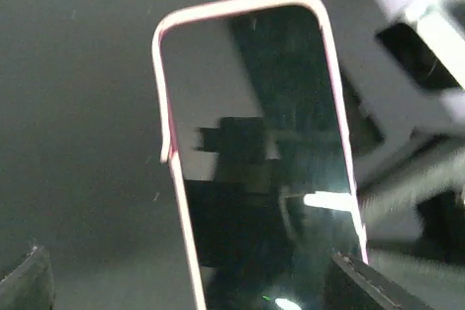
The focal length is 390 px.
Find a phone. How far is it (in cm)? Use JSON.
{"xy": [257, 147], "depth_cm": 16.4}
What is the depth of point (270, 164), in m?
0.164
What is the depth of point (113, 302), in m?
0.248
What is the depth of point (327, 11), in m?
0.602
